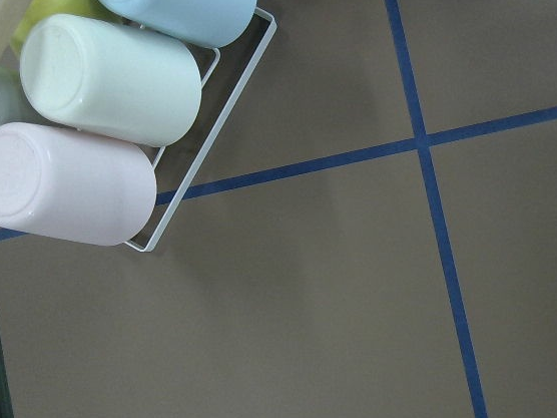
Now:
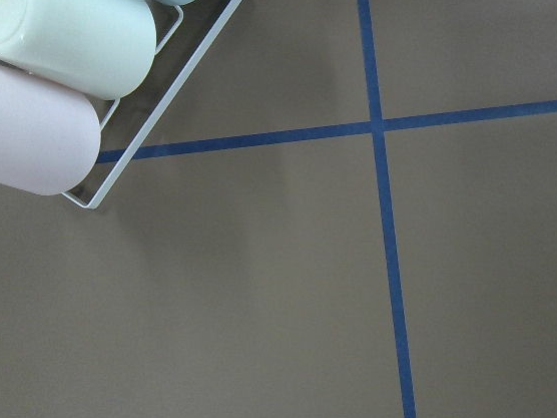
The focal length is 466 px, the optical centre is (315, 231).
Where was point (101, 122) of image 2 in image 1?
[152, 169]
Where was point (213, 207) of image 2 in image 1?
[265, 239]
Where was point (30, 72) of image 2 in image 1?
[83, 130]
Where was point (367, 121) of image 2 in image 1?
[411, 138]
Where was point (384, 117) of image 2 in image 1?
[427, 132]
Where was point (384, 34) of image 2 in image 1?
[419, 49]
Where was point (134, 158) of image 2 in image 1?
[184, 199]
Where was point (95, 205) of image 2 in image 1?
[151, 248]
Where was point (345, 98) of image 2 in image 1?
[386, 118]
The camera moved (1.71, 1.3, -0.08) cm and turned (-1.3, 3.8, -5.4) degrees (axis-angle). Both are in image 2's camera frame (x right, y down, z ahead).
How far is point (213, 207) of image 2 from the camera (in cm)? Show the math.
In image 1: (265, 239)
Lens distortion: small
Without the rotation = (265, 239) rotated by (1.3, -3.8, 5.4) degrees = (233, 222)
Shift in x = 233 - 213 = 20 px
Pixels from centre = 233 - 315 = -82 px
Depth = (focal length · move right - pixels from centre · move ahead) / shift = (466 · 1.71 - (-82) · (-0.08)) / 20 = (796.86 - 6.56) / 20 = 790.3 / 20 = 39.5 cm
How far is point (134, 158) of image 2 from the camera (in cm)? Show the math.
In image 1: (184, 199)
Lens distortion: small
Without the rotation = (184, 199) rotated by (1.3, -3.8, 5.4) degrees = (154, 174)
Shift in x = 154 - 134 = 20 px
Pixels from centre = 154 - 315 = -161 px
Depth = (focal length · move right - pixels from centre · move ahead) / shift = (466 · 1.71 - (-161) · (-0.08)) / 20 = (796.86 - 12.88) / 20 = 783.98 / 20 = 39.2 cm
